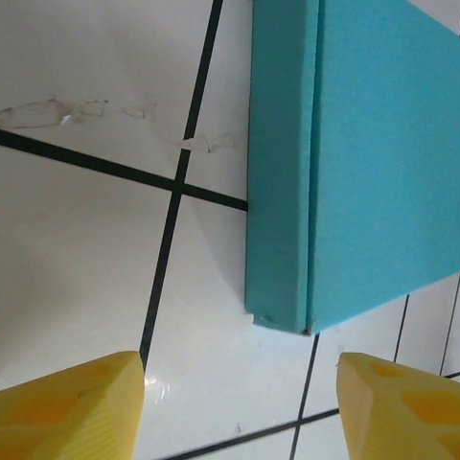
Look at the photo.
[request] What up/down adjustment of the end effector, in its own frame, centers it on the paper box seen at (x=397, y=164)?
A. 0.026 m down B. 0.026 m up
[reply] B
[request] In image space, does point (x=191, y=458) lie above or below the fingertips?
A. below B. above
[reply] A
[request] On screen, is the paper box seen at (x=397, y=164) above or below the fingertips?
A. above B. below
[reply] A
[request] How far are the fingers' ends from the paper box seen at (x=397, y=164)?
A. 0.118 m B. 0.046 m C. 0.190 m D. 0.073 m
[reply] A
